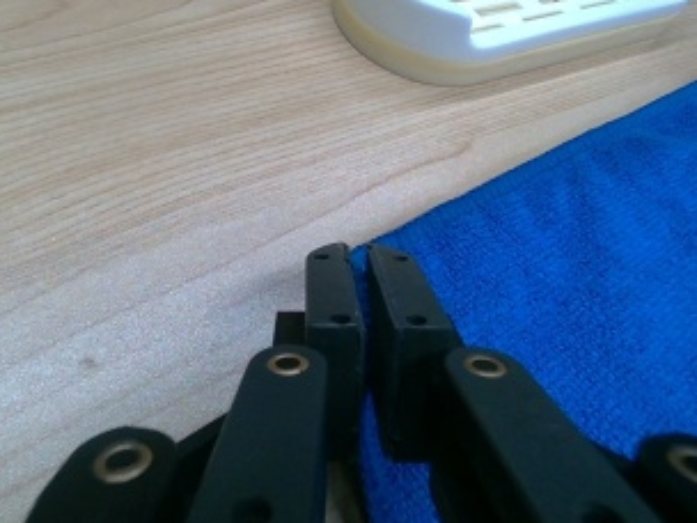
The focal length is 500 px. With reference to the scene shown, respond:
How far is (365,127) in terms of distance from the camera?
150 millimetres

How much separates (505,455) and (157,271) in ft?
0.271

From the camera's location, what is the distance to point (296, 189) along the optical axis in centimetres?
13.1

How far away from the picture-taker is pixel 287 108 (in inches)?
5.72

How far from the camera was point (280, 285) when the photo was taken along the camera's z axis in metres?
0.115

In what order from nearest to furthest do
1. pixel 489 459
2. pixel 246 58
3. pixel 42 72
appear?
pixel 489 459, pixel 42 72, pixel 246 58

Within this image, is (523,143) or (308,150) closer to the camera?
(308,150)

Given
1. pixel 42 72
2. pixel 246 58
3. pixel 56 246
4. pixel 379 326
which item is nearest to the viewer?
pixel 379 326

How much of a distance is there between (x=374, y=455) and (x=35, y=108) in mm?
118

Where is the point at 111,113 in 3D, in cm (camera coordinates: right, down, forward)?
(-6.3, -3.9, 12.7)

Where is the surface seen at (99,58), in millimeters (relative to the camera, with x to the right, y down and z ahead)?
(-71, -58, 136)

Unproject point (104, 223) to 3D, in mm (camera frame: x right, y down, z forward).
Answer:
(-57, -9, 111)

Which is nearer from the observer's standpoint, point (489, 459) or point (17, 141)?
point (489, 459)

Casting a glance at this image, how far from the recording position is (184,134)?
13.0 cm

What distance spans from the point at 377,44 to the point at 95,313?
11.9cm

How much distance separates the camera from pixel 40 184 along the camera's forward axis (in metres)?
0.111

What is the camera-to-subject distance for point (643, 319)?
0.381 ft

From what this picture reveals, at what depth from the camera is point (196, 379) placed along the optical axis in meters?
0.099

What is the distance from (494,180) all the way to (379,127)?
3.7 cm

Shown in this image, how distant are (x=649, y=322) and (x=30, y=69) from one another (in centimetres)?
16.7

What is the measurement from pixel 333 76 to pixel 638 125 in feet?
0.352

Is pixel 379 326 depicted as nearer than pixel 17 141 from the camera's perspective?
Yes

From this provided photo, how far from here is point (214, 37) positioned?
0.502 ft
